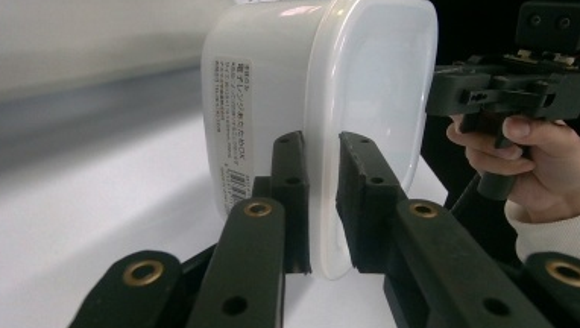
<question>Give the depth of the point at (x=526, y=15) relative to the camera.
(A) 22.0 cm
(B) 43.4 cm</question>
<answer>A</answer>
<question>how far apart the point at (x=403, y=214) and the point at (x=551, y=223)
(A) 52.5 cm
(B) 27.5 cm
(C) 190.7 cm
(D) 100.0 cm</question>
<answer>B</answer>
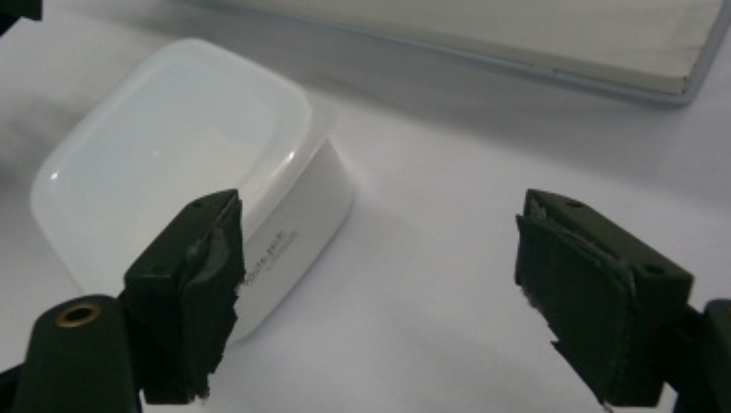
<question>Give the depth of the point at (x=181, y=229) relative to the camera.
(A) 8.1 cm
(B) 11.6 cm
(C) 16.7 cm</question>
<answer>A</answer>
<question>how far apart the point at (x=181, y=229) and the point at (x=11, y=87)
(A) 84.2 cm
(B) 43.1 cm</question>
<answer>B</answer>
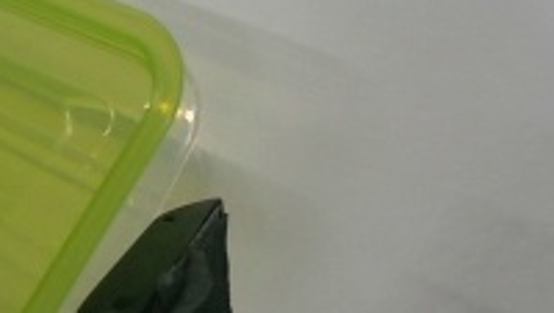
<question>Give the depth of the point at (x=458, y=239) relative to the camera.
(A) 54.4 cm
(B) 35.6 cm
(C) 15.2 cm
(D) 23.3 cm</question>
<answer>C</answer>
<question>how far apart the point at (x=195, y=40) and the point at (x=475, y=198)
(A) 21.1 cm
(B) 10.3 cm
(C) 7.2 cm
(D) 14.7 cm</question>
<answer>B</answer>
